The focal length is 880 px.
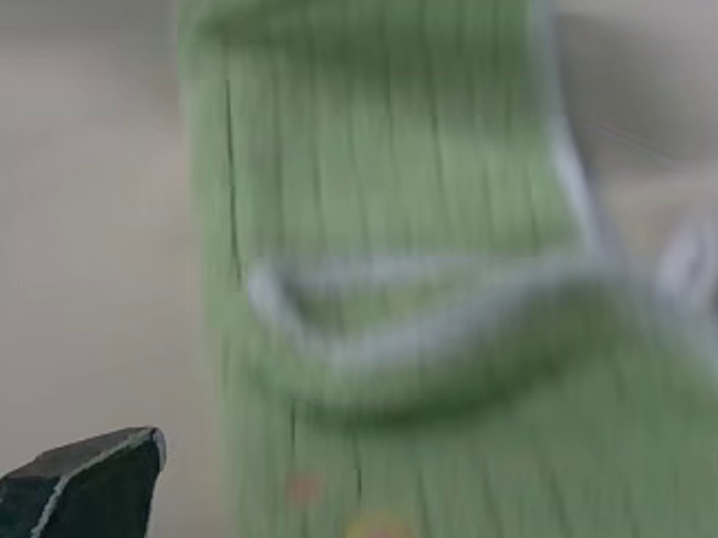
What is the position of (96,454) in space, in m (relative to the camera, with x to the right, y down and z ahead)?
(-0.026, 0.018, 0.086)

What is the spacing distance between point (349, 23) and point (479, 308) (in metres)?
0.10

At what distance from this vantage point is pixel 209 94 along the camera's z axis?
0.25 metres

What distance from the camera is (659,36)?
0.30 metres

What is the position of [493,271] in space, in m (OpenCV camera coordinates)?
(0.035, 0.001, 0.228)

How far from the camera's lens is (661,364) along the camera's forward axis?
0.23 metres

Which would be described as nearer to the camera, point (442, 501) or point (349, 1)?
point (442, 501)

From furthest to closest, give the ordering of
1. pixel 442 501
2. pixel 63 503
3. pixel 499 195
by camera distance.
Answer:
pixel 499 195
pixel 442 501
pixel 63 503

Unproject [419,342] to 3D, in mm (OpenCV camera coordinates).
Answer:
(15, 18, 215)

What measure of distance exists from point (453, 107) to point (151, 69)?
8.6 cm

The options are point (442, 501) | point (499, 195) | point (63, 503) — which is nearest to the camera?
point (63, 503)

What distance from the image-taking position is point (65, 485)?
76 millimetres

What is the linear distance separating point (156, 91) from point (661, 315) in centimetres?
15.1

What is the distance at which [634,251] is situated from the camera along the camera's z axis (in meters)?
0.25

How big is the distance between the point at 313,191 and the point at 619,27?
127 mm

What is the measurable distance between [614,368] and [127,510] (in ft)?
0.52

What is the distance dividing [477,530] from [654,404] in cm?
5.9

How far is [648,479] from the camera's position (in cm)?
20.7

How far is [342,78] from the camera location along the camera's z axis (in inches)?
10.06

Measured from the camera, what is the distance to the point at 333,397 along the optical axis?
20.7 centimetres

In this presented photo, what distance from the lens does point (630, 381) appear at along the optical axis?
21.9 cm

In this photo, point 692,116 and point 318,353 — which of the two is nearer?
point 318,353

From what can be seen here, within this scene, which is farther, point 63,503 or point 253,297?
point 253,297
